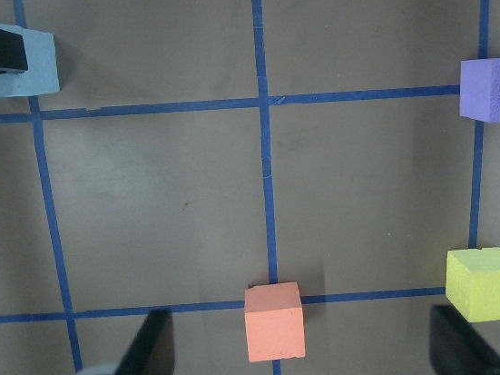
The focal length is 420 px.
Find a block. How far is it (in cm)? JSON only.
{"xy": [486, 282], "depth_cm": 43.8}
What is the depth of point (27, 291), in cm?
49.3
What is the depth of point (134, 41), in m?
0.44
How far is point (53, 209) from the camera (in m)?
0.47
